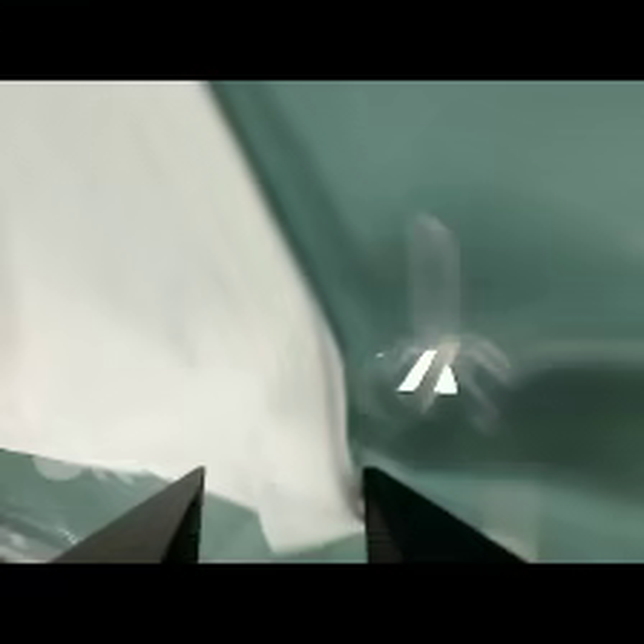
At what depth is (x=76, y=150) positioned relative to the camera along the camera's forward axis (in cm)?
17.9

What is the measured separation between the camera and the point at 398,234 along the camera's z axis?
0.455 ft

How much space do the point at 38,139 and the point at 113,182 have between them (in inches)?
1.06

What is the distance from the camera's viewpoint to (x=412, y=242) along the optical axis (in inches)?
5.43

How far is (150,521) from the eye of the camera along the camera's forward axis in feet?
0.494

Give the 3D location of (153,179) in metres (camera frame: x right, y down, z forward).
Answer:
(-0.032, -0.046, 0.170)

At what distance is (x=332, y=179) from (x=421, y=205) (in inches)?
0.80

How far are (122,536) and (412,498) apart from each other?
72mm

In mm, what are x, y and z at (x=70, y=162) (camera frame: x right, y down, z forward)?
(-58, -54, 183)

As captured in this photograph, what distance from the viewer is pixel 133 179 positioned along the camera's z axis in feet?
0.569

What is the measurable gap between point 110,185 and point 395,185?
85mm

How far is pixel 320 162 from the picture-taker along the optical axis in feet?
0.456

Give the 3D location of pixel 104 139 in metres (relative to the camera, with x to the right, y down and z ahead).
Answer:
(-0.045, -0.057, 0.171)

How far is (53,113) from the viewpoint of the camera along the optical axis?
17.6 cm

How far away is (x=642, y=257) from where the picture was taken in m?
0.114

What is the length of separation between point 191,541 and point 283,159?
3.92 inches

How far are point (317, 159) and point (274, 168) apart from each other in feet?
0.039

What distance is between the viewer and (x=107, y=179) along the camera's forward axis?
17.9 centimetres
